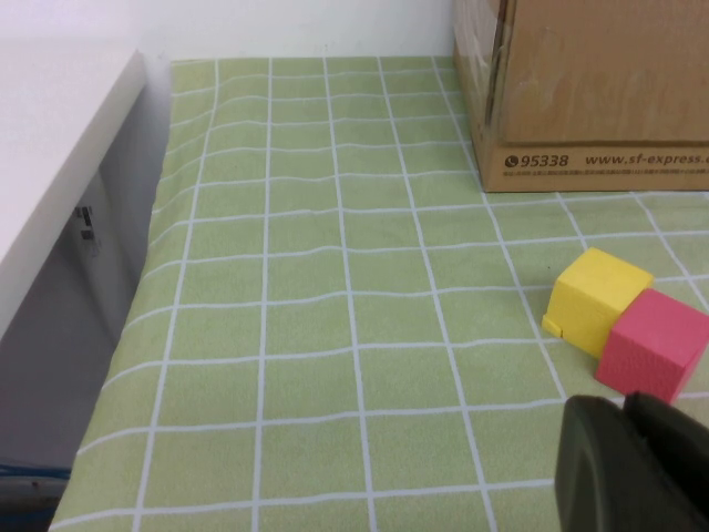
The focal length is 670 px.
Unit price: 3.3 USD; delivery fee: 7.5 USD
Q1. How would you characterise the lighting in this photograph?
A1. Fairly even and soft

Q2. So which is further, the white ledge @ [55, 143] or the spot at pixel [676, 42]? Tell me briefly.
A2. That's the white ledge @ [55, 143].

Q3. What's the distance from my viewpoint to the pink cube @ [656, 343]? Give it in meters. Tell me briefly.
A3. I'd estimate 0.304 m.

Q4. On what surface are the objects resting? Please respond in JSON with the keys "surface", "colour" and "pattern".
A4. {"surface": "cloth", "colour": "green", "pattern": "white grid"}

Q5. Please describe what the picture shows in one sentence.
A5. A yellow block and a pinkish-red block rest side by side on a green cloth with a white grid pattern, with a cardboard box behind them and part of a dark gripper in the foreground.

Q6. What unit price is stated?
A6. 3.3 USD

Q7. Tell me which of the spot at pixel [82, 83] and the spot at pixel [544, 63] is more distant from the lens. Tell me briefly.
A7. The spot at pixel [82, 83] is further.

